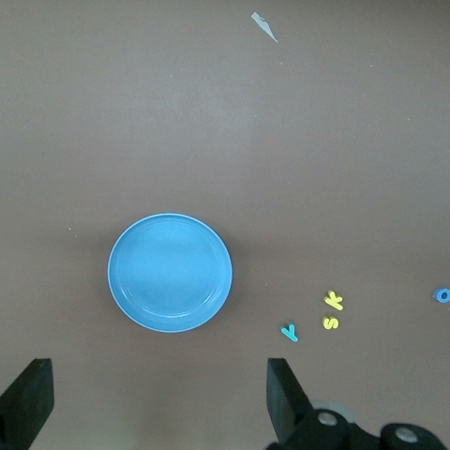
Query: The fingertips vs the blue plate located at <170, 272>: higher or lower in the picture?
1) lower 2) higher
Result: 1
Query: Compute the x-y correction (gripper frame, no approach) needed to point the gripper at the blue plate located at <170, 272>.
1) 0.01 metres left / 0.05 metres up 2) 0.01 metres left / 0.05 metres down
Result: 2
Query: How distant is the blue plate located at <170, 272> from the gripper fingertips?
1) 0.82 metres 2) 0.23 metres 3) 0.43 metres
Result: 3
